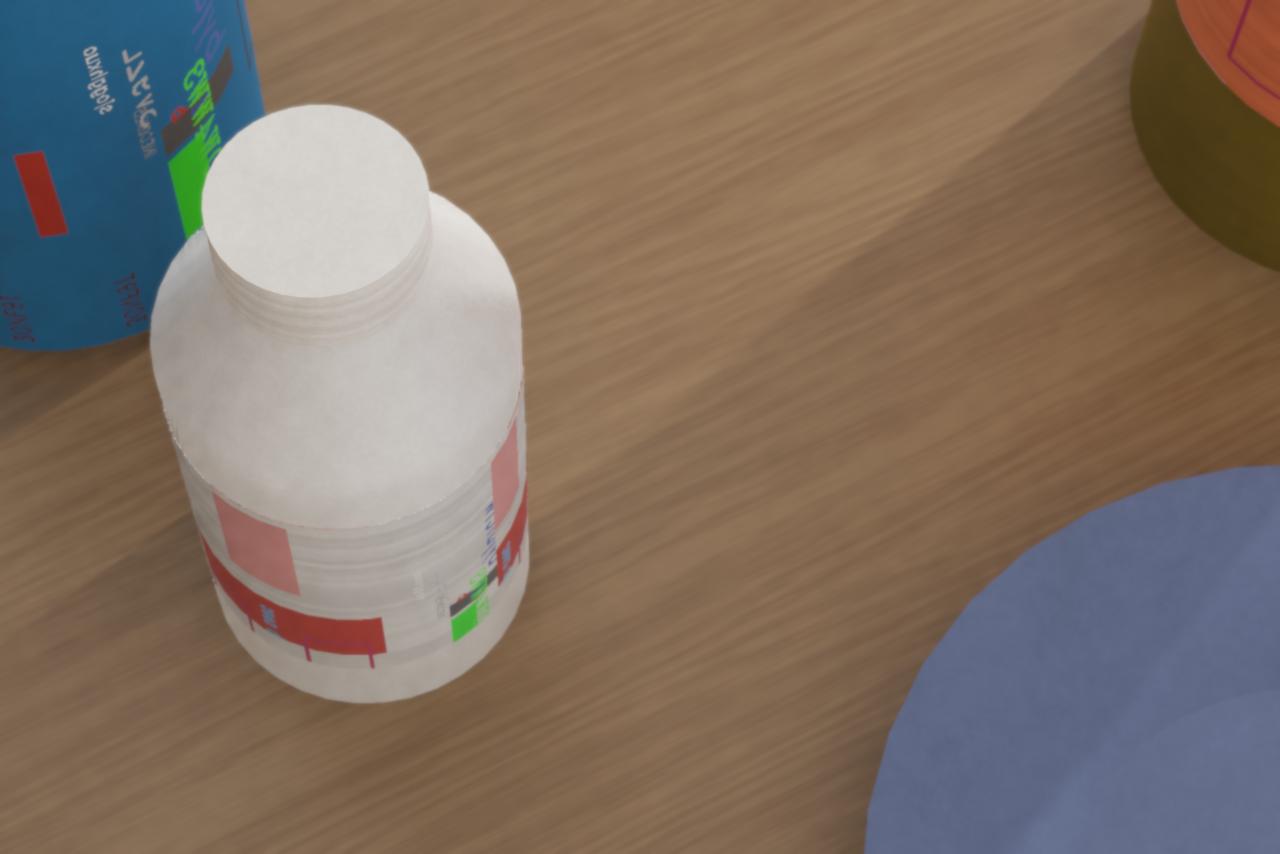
- What's the z-distance of the bottle @ (347, 409) from the camera? Use millimeters. Just the number.
= 375
- Between the point at (1198, 17) and the bottle @ (347, 409), what's the distance? Use millimeters. Just the number.
= 173
- From the camera, how far is the point at (496, 785)? Use millimeters. Just the number.
= 446
- How far apart, point to point, are the point at (957, 648) and the point at (472, 603)? Use millimeters. Just the number.
= 77
- From where this photo was taken, how far away is the point at (957, 648)? Use millimeters. Just the number.
= 437
- What distance separates the point at (1260, 563) from the point at (694, 457)? Use millimeters. Just the number.
= 97
- distance the point at (1198, 179) and the point at (496, 785)
Use millimeters. Just the number.
= 165
